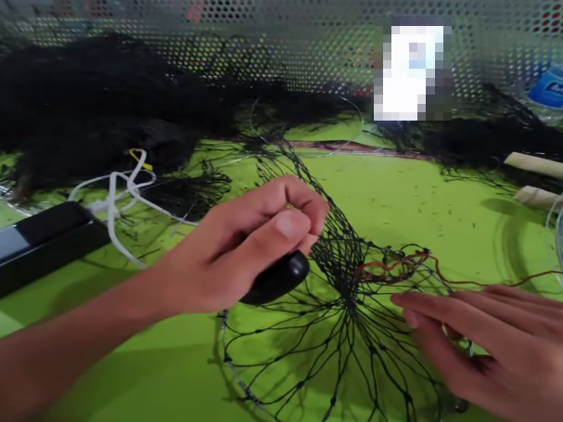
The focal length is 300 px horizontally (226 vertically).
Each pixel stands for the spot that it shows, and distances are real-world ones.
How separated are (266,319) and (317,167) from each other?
269 mm

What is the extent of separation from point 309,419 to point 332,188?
29.6cm

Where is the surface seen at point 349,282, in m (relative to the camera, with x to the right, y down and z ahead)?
(0.054, 0.075, 0.231)

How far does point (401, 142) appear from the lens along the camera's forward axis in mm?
440

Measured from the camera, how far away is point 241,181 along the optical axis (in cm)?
40.7

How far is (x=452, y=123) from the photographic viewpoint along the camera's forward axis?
1.440ft

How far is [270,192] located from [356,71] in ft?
2.233

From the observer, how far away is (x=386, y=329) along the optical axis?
0.208 m

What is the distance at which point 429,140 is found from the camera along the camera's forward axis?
43.4 centimetres

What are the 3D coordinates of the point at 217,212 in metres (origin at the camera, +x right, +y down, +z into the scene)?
(-0.033, 0.001, 0.153)

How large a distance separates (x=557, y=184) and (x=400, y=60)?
0.307 meters

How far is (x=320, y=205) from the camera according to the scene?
15.3 cm

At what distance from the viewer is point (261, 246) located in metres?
0.133

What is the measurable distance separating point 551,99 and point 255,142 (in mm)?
416

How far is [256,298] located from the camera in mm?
154

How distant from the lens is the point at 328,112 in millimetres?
510

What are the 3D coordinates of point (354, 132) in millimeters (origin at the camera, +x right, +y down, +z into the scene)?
(116, -165, 470)
